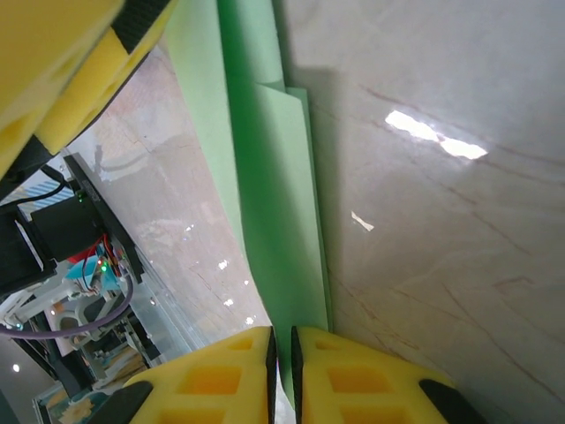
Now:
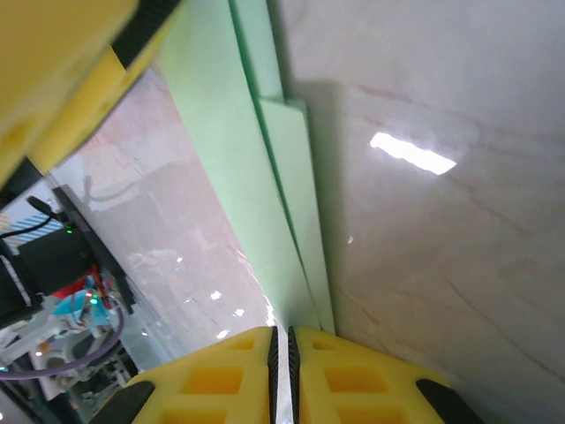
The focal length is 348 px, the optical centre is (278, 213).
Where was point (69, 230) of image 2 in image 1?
[80, 199]
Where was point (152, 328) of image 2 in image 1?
[159, 297]
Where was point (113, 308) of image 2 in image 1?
[122, 276]
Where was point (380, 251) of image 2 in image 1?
[379, 251]
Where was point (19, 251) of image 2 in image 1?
[32, 217]
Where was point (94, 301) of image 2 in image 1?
[105, 268]
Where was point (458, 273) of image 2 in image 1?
[455, 281]
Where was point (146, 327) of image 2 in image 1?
[154, 296]
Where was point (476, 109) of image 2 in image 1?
[483, 125]
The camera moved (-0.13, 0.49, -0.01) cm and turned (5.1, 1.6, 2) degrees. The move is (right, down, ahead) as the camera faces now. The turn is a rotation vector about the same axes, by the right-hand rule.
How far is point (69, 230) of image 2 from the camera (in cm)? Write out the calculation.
In image 1: (80, 199)
Lens distortion: small
With the camera's turn undone = (80, 199) rotated by (-5.1, -1.6, -2) degrees = (67, 237)
Shift in y = 237 − 230 = 7 px, too small to triangulate
Depth by eye ≈ 38.0 cm
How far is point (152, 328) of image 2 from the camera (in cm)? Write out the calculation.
In image 1: (159, 297)
Lens distortion: small
With the camera's turn undone = (159, 297) rotated by (-5.1, -1.6, -2) degrees = (148, 336)
Shift in y = 336 − 328 = 8 px, too small to triangulate
Depth by eye ≈ 33.1 cm
